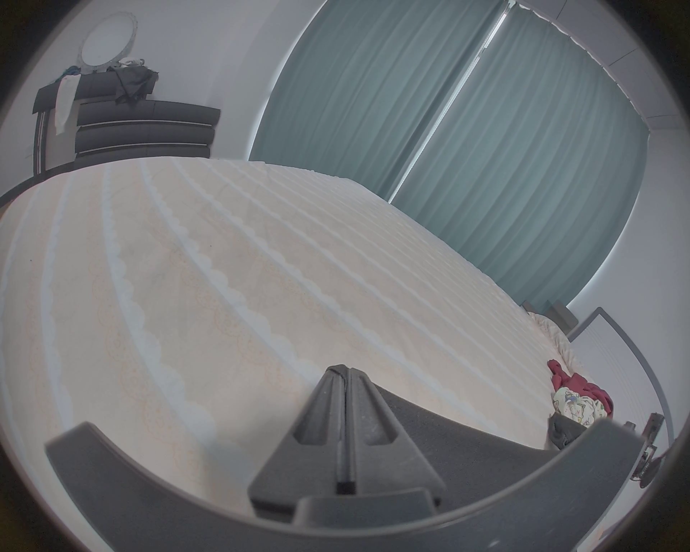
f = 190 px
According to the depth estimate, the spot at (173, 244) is 15.0 centimeters from the camera.
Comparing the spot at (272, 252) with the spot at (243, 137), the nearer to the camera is the spot at (272, 252).
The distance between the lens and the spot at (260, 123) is 148.8 centimeters.
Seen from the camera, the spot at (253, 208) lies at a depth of 27.9 centimeters.
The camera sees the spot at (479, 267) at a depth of 124.8 centimeters.
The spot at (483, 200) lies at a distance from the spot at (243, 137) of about 223.2 centimeters.
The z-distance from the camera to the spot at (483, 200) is 106.8 centimeters.
